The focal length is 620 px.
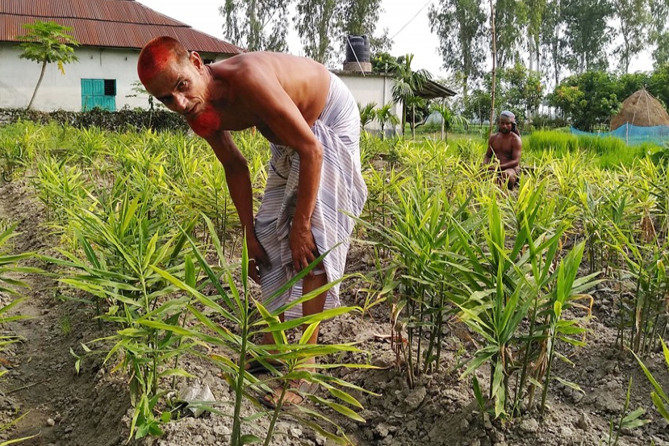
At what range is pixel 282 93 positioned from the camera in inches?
75.4

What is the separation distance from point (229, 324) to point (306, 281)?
732 mm

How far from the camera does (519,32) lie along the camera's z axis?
2864cm

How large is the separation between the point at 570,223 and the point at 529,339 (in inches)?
17.9

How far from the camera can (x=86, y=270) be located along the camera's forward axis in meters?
1.69

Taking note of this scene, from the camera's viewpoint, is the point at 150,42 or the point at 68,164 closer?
the point at 150,42

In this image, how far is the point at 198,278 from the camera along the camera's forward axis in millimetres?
2088

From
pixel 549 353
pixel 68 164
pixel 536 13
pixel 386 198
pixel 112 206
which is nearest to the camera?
pixel 549 353

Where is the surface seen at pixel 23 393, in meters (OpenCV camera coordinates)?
(-1.08, 0.60, 2.18)

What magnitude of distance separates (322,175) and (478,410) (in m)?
0.94

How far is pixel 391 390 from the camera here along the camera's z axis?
6.78 ft

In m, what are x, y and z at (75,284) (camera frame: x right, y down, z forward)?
(-0.63, 0.15, 1.53)

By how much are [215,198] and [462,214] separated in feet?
4.12

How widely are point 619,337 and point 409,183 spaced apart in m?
1.00

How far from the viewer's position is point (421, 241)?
1.88 meters

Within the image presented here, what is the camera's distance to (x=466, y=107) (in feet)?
95.0

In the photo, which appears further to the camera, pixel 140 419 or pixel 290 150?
pixel 290 150

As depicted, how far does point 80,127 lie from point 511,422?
12.8 meters

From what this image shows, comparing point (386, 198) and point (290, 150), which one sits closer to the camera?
point (290, 150)

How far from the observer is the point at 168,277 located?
3.73 feet

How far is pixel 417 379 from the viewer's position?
6.74 ft

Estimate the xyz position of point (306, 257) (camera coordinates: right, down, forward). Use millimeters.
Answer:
(-96, 118, 2124)

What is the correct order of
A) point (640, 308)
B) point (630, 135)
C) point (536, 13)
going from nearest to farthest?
point (640, 308)
point (630, 135)
point (536, 13)
